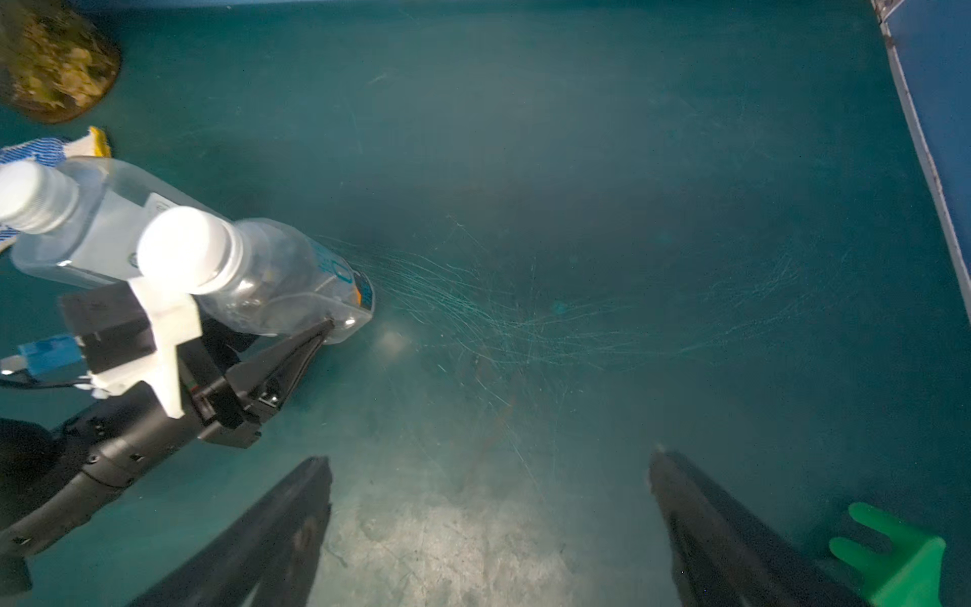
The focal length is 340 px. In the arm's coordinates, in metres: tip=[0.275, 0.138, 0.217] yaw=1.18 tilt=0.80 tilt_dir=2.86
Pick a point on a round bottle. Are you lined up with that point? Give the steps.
Round bottle: at (279, 273)
Going straight down, the gripper lands at: (512, 434)
Error right in the image ≈ -0.139 m
Error up in the image ≈ 0.091 m
Image right, in the arm's axes = (cos(yaw), sin(yaw)) = (cos(1.18), sin(1.18)) = (0.381, 0.925)
Image up, in the arm's axes = (-sin(yaw), cos(yaw)) = (-0.925, 0.381)
Move = error right × image right + error up × image up = -0.139 × (0.381, 0.925) + 0.091 × (-0.925, 0.381) = (-0.137, -0.094) m
Goal = tip + move = (0.275, 0.138) + (-0.137, -0.094) = (0.138, 0.044) m
Distance to move = √((-0.137)² + (-0.094)²) = 0.166 m
Lined up (within 0.02 m)? 0.166 ≥ 0.02, so no
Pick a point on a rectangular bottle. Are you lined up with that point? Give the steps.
Rectangular bottle: at (105, 221)
Going straight down, the gripper lands at: (512, 434)
Error right in the image ≈ -0.282 m
Error up in the image ≈ 0.131 m
Image right, in the arm's axes = (cos(yaw), sin(yaw)) = (cos(1.18), sin(1.18)) = (0.381, 0.925)
Image up, in the arm's axes = (-sin(yaw), cos(yaw)) = (-0.925, 0.381)
Move = error right × image right + error up × image up = -0.282 × (0.381, 0.925) + 0.131 × (-0.925, 0.381) = (-0.229, -0.211) m
Goal = tip + move = (0.275, 0.138) + (-0.229, -0.211) = (0.046, -0.073) m
Distance to move = √((-0.229)² + (-0.211)²) = 0.311 m
Lined up (within 0.02 m)? 0.311 ≥ 0.02, so no
